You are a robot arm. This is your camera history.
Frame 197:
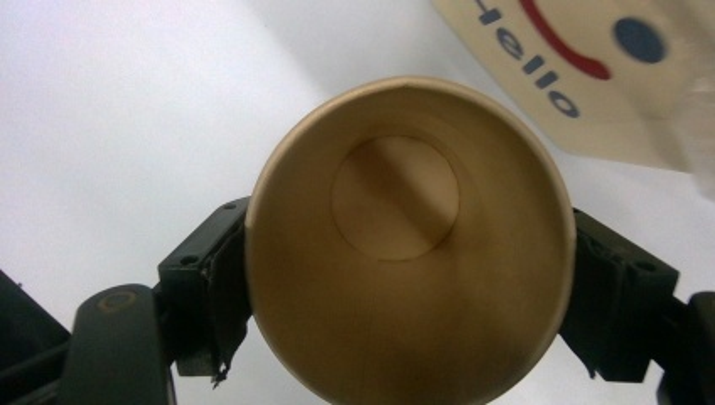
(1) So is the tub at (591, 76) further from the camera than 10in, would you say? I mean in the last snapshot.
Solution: no
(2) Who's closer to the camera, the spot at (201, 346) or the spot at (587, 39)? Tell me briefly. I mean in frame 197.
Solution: The spot at (201, 346), it seems.
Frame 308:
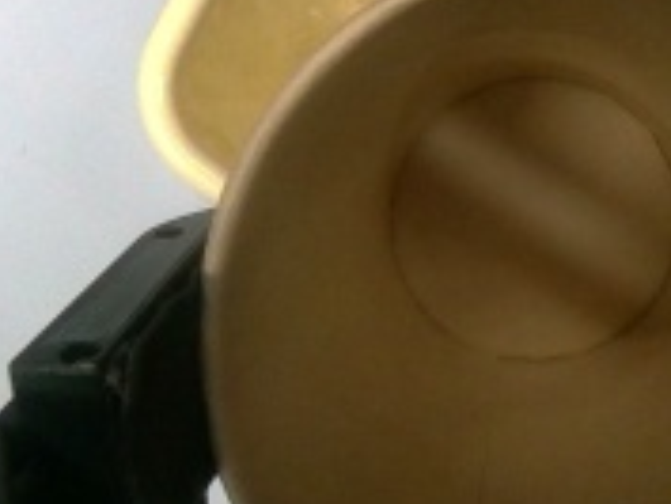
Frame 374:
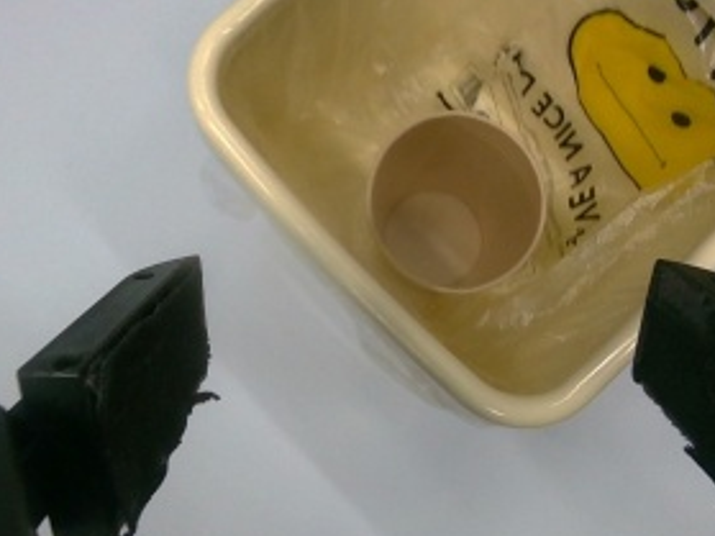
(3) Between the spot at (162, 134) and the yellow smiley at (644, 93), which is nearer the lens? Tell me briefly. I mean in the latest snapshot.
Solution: Looks like the yellow smiley at (644, 93).
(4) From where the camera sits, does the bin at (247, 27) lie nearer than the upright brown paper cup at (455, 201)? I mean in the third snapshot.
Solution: yes
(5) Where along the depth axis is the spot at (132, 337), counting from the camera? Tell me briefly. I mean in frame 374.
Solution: Maybe 2.8in.
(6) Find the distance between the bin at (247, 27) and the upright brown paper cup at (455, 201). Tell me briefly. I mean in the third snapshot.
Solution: Straight line: 6.4in.
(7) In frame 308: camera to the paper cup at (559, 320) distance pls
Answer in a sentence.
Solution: Its depth is about 6.3in.
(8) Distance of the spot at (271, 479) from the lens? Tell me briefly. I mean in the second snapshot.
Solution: Close to 3.4in.
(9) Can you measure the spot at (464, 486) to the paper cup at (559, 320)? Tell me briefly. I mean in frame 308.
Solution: Somewhere around 2.3in.
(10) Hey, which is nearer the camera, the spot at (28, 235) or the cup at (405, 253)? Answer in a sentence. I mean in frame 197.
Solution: It's the cup at (405, 253).
